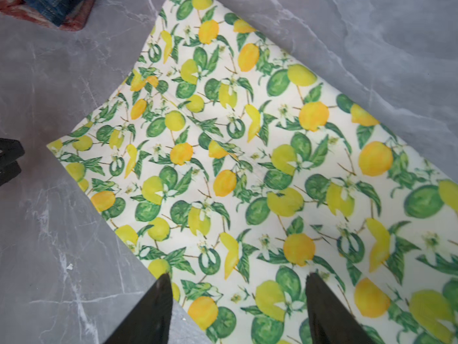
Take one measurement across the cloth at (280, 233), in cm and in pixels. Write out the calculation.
Actual size ≈ 19.6 cm
Edge pixels: (203, 330), (373, 117)
Size in the image = √((373 − 203)² + (330 − 117)²) = 273 px
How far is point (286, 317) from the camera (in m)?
0.160
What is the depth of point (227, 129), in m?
0.216
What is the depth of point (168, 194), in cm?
20.4
